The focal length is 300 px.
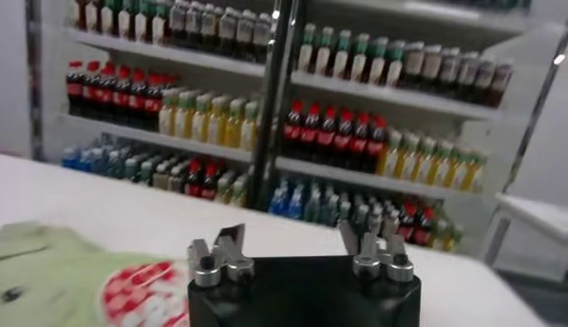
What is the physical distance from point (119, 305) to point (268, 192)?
0.946 metres

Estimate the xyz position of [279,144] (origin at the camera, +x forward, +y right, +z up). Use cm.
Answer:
(122.9, -3.4, 9.4)

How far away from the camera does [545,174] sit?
68.03 inches

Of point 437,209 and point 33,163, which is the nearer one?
point 33,163

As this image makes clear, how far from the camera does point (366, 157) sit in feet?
4.057

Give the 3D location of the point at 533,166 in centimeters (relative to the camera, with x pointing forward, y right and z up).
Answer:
(171.6, 145.1, 0.2)

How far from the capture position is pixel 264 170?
1.181 meters

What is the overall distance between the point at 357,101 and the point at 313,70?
0.342 metres

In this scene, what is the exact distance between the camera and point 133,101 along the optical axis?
48.95 inches

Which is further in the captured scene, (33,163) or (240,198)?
(240,198)

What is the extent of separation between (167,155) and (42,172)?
959 mm

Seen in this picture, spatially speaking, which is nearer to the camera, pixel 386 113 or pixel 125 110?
pixel 125 110

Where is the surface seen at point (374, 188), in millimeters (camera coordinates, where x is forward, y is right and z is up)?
(1469, 433, -109)

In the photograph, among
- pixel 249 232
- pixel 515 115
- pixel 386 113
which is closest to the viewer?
pixel 249 232

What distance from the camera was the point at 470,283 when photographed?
455 millimetres

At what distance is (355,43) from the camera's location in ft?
3.798

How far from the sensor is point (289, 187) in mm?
1400

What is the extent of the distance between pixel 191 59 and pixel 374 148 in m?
0.822

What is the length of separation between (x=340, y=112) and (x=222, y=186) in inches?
24.44

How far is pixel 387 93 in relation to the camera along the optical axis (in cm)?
114.1

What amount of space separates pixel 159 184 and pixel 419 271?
115.4 centimetres

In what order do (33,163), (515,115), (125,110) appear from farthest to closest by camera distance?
(125,110) > (515,115) > (33,163)

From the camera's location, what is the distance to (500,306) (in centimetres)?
41.6
